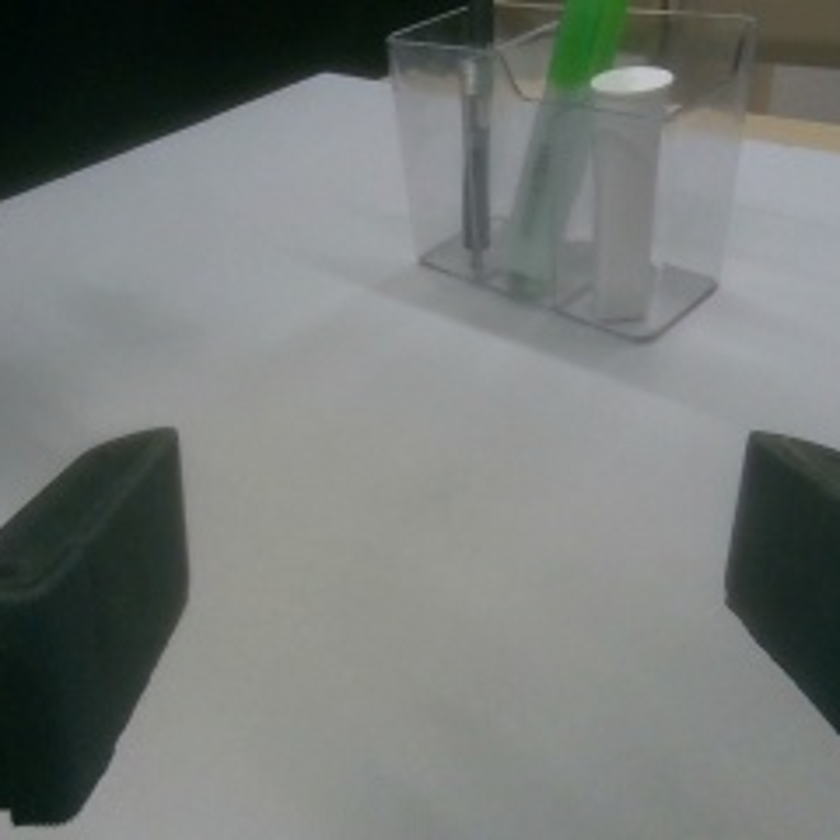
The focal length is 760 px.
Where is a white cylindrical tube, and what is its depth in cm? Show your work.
Location: (628, 89)
Edges: (631, 68), (631, 320)
Apparent size = 320 - 68 = 252 px
Real size ~ 8.8 cm
Distance = focal length * real size / apparent size = 760 * 8.8 / 252 = 26.5 cm
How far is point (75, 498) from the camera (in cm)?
7.4
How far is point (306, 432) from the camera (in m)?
0.28
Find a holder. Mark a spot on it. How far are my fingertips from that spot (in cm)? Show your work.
Where the fingertips would meet: pixel (447, 464), depth ~ 11.2 cm
Holder: pixel (572, 180), depth ~ 27.3 cm
Forward = object depth - fingertip depth = 27.3 - 11.2 = 16.1 cm
Right of the fingertips ~ 5.7 cm
Down from the fingertips ~ -9.3 cm
Straight-line distance = sqrt(forward**2 + right**2 + down**2) = sqrt(16.1**2 + 5.7**2 + (-9.3)**2) = 19.4 cm
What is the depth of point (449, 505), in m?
0.24
